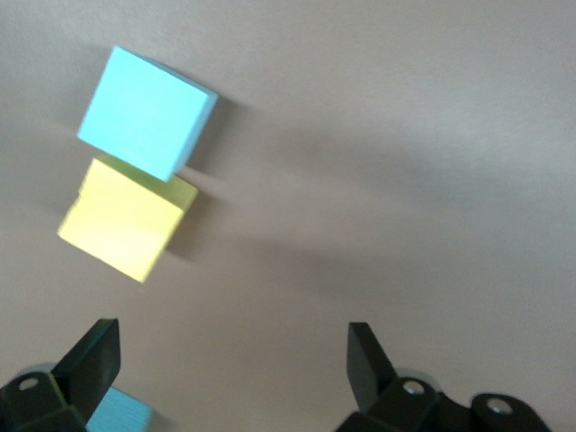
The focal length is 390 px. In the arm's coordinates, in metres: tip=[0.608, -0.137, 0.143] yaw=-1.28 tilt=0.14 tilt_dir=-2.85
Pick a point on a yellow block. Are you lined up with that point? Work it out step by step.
Yellow block: pixel (125, 216)
Where the gripper would land: (245, 231)
Error right in the picture ≈ -0.073 m
Error up in the picture ≈ 0.031 m
Picture right, in the arm's axes = (cos(yaw), sin(yaw)) = (cos(-1.28), sin(-1.28)) = (0.287, -0.958)
Picture up, in the arm's axes = (-sin(yaw), cos(yaw)) = (0.958, 0.287)
Move = error right × picture right + error up × picture up = -0.073 × (0.287, -0.958) + 0.031 × (0.958, 0.287) = (0.009, 0.079) m
Target = tip + move = (0.608, -0.137) + (0.009, 0.079) = (0.617, -0.058) m
Distance to move = √(0.009² + 0.079²) = 0.080 m
Lined up (within 0.02 m)? 0.080 ≥ 0.02, so no
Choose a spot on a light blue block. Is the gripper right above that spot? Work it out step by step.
Light blue block: pixel (147, 113)
Where the gripper would land: (245, 231)
Error right in the picture ≈ -0.053 m
Error up in the picture ≈ 0.094 m
Picture right, in the arm's axes = (cos(yaw), sin(yaw)) = (cos(-1.28), sin(-1.28)) = (0.287, -0.958)
Picture up, in the arm's axes = (-sin(yaw), cos(yaw)) = (0.958, 0.287)
Move = error right × picture right + error up × picture up = -0.053 × (0.287, -0.958) + 0.094 × (0.958, 0.287) = (0.075, 0.078) m
Target = tip + move = (0.608, -0.137) + (0.075, 0.078) = (0.683, -0.059) m
Distance to move = √(0.075² + 0.078²) = 0.108 m
Lined up (within 0.02 m)? 0.108 ≥ 0.02, so no
